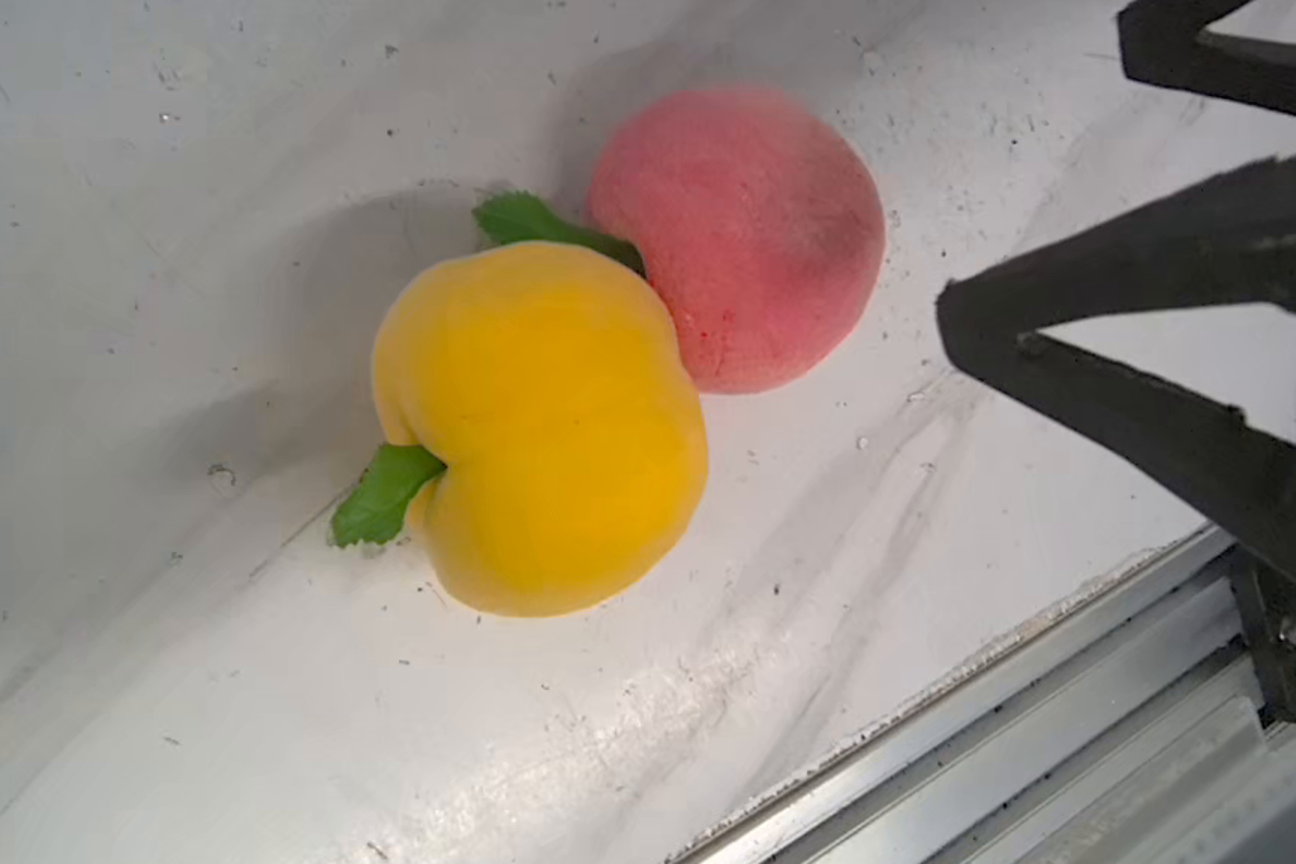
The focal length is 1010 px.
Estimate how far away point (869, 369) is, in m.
0.320
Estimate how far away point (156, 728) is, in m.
0.234
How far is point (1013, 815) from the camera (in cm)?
34.0
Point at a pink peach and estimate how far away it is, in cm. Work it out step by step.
Position in the image: (728, 183)
Edges: (665, 98), (828, 350)
Size in the image = √((828 - 665)² + (350 - 98)²) = 300 px
Actual size ≈ 6.8 cm
Distance from the camera = focal length · actual size / size in the image = 1010 · 6.8 / 300 = 22.9 cm
